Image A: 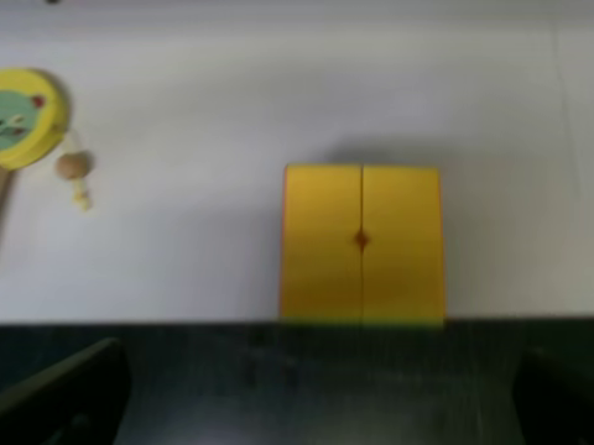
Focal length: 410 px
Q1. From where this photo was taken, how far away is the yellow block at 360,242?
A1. 110 millimetres.

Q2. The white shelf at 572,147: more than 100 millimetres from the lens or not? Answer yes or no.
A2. Yes.

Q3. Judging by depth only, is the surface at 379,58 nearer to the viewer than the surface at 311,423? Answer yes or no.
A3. Yes.

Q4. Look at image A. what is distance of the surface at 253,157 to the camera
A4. 196 millimetres.

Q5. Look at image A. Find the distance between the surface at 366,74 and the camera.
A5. 202 millimetres.

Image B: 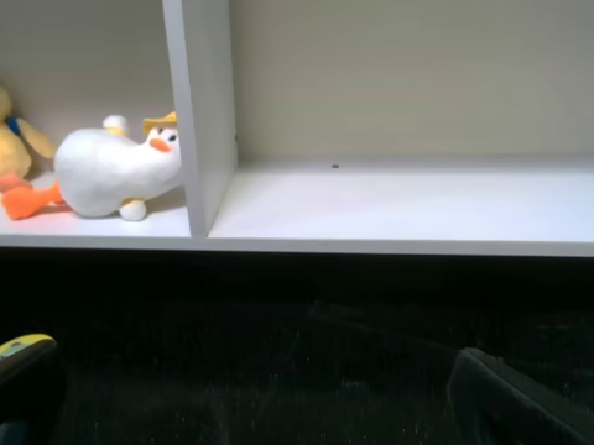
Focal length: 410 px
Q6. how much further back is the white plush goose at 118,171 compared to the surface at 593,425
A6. 248 millimetres.

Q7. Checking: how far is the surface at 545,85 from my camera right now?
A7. 442 millimetres.

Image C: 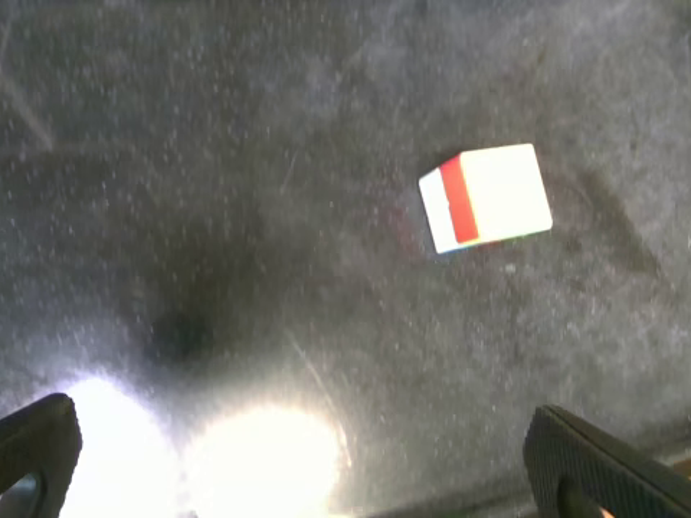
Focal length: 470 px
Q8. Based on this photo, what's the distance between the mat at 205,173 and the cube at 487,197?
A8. 165 millimetres.

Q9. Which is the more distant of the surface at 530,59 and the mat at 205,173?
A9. The surface at 530,59.

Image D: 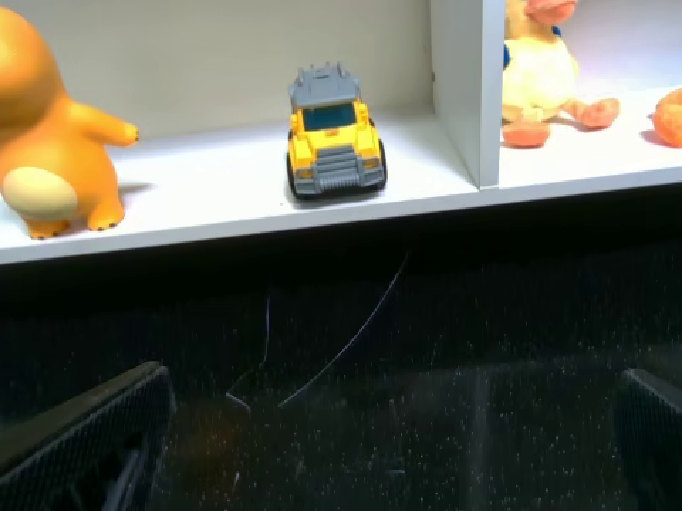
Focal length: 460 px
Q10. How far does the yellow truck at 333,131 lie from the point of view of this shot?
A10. 289 millimetres.

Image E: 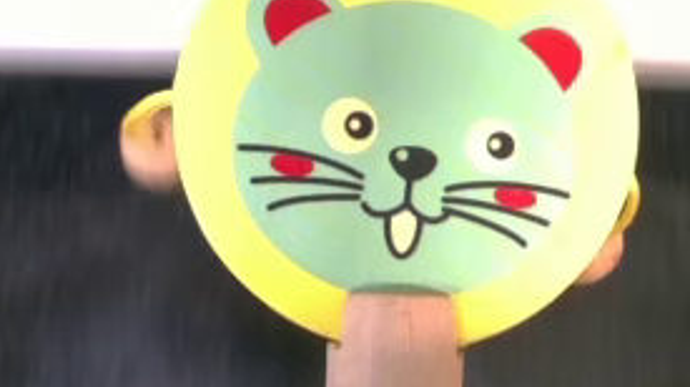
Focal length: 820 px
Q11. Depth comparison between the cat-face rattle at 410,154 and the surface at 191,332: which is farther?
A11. The surface at 191,332.

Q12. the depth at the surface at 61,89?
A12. 228 millimetres.

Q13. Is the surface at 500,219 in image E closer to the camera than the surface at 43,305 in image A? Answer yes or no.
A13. Yes.

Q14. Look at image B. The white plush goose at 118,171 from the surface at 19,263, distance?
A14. 253 millimetres.

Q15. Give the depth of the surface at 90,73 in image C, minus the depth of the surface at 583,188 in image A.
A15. 77 millimetres.

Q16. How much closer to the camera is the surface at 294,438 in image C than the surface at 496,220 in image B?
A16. 82 millimetres.

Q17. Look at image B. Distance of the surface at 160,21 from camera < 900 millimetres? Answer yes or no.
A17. Yes.

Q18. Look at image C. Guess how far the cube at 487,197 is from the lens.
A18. 280 millimetres.

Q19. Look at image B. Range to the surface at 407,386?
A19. 307 millimetres.

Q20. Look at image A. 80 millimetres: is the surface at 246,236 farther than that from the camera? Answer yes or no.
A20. Yes.

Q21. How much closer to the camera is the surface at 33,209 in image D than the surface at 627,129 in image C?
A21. 89 millimetres.

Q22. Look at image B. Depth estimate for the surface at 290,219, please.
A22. 347 millimetres.

